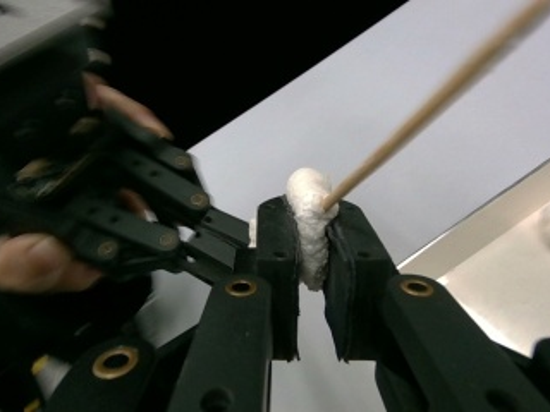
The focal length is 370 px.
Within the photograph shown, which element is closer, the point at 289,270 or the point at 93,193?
the point at 289,270

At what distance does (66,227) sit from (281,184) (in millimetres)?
195

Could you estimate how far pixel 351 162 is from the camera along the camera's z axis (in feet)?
0.953

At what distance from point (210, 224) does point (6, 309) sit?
136 millimetres

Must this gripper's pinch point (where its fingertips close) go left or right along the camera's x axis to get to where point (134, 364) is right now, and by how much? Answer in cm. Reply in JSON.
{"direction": "left", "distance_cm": 2.9}

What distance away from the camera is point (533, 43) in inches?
11.16

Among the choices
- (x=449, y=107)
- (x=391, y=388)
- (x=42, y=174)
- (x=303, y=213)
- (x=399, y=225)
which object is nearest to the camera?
(x=391, y=388)

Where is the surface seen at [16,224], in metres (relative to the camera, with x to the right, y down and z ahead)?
(-0.103, 0.007, 0.148)

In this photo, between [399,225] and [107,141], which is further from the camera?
[399,225]

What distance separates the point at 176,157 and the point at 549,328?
168mm

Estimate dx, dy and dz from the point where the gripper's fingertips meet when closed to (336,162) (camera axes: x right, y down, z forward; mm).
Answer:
(41, -42, 188)

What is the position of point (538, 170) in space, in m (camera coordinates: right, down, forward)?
(0.127, -0.017, 0.179)

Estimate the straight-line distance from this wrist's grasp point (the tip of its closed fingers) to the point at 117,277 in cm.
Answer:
8.2

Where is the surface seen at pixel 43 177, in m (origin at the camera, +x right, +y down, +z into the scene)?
(-0.094, -0.012, 0.151)

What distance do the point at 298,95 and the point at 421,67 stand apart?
140mm

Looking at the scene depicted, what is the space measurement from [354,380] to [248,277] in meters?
0.125

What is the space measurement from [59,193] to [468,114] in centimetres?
25.8

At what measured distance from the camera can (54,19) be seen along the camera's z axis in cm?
12.0

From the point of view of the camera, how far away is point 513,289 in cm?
16.3

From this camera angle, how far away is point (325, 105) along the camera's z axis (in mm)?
379

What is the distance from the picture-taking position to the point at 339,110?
35.7 centimetres

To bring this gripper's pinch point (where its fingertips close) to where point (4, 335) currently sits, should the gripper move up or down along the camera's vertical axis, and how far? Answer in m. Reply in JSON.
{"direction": "down", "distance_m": 0.068}

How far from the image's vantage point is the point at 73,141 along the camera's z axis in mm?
157

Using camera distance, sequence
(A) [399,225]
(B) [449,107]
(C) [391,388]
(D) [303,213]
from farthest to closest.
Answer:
(B) [449,107], (A) [399,225], (D) [303,213], (C) [391,388]

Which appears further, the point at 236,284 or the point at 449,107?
the point at 449,107

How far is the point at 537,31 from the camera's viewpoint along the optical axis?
292 mm

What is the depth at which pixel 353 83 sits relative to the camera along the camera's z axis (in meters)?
0.384
